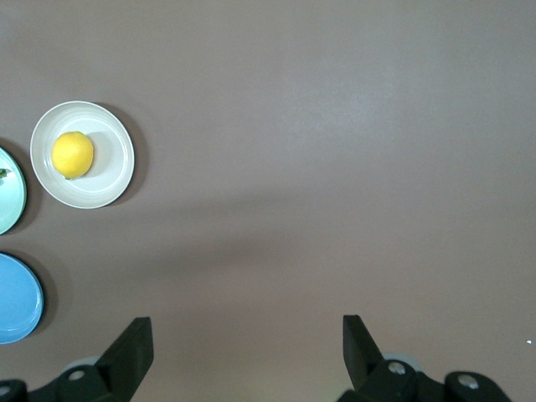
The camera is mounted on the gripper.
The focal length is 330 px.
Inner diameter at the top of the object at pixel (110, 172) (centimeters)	18.4 cm
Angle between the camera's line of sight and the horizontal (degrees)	81 deg
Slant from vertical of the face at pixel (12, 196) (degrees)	80 deg
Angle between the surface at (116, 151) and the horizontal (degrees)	4 deg
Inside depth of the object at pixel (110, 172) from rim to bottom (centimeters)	1.8 cm
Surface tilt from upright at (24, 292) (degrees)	87 deg
